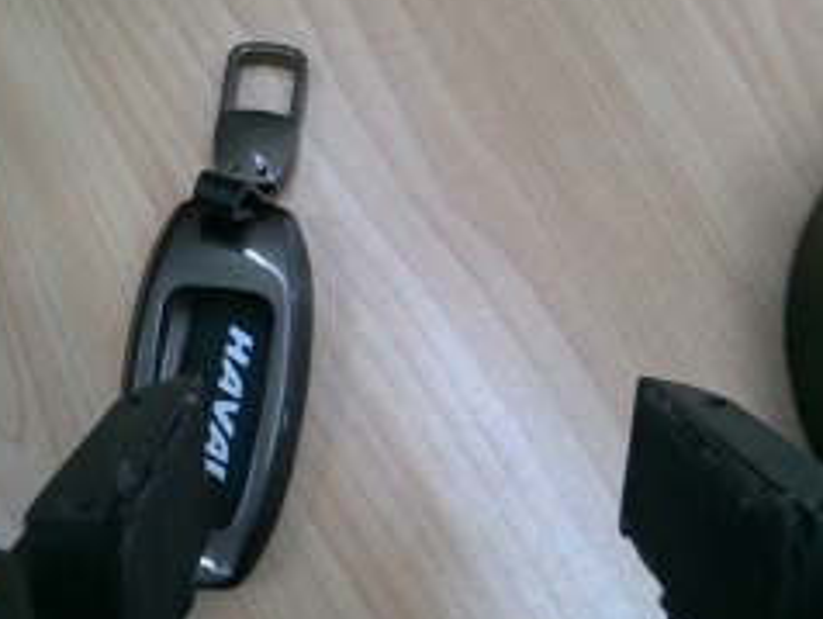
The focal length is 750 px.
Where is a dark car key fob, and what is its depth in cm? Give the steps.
Pixel: (223, 312)
Edges: (139, 304), (310, 323)
Size in the image = sqrt((310 - 139)^2 + (323 - 304)^2) = 172 px
Physical size ≈ 3.9 cm
Depth = focal length * physical size / size in the image = 750 * 3.9 / 172 = 17.0 cm
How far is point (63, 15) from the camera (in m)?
0.202
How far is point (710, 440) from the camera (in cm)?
8.3
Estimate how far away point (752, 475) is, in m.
0.076
